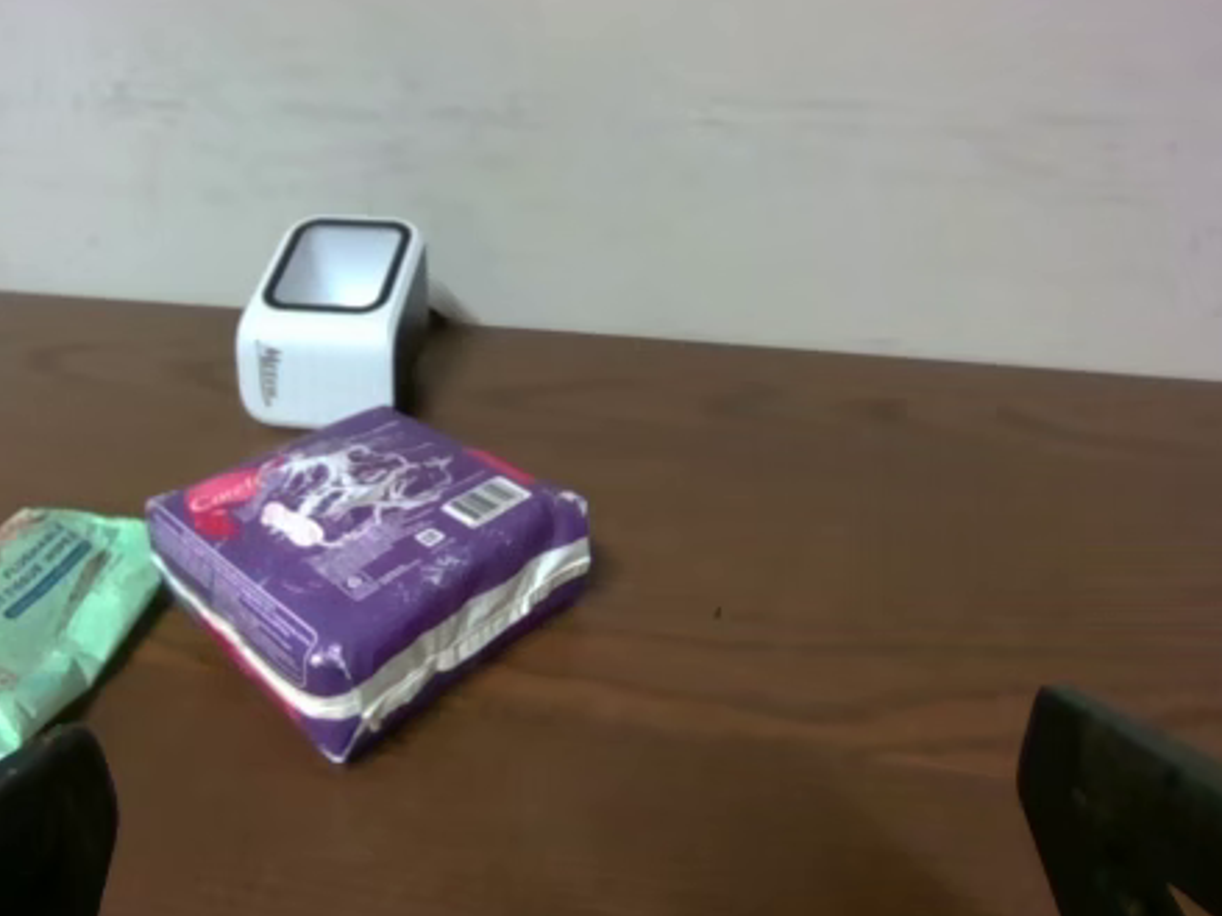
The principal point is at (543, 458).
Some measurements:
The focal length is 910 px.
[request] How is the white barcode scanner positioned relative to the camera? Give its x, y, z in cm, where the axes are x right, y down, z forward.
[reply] (-10.9, -6.8, 46.9)
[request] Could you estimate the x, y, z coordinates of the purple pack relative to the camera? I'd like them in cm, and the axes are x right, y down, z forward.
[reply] (-5.8, 3.1, 31.0)
